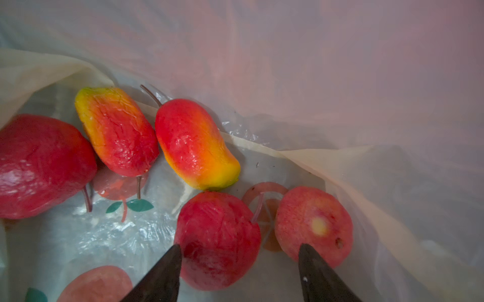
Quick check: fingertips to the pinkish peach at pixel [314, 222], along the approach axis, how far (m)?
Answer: Close to 0.028m.
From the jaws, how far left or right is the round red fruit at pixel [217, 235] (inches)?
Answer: Maybe 0.6in to the left.
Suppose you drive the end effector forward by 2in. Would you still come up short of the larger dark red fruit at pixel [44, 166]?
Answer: no
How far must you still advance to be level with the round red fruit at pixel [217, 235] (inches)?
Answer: 0.3in or so.
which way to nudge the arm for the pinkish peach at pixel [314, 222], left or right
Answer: Looks like right.
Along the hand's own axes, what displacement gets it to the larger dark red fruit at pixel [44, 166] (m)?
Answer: It's 0.119m to the left, 0.036m up and 0.025m forward in the gripper's frame.
